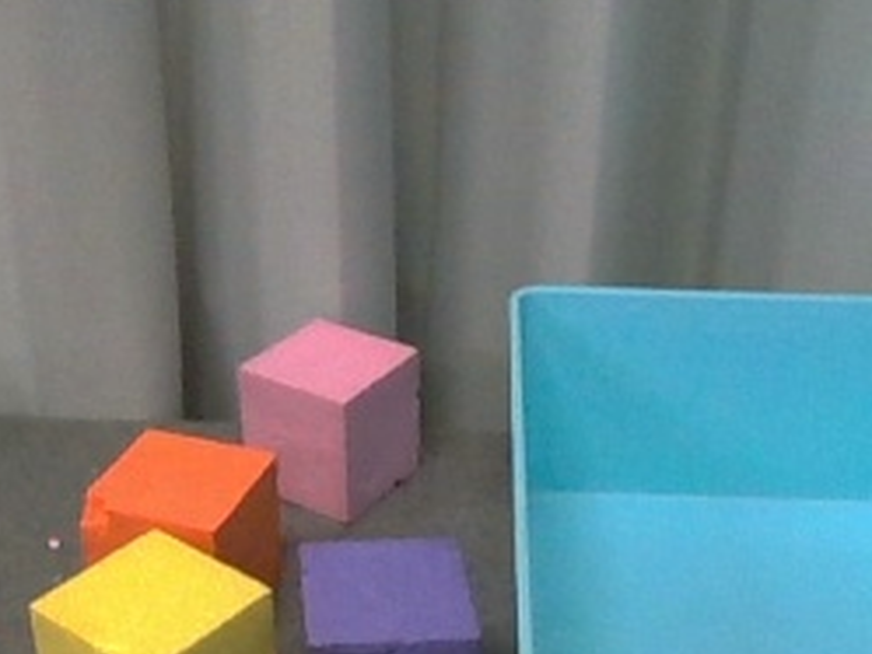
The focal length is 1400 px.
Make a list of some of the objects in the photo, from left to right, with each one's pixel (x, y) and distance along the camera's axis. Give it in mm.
- orange cube: [218, 498]; 531 mm
- pink cube: [337, 407]; 605 mm

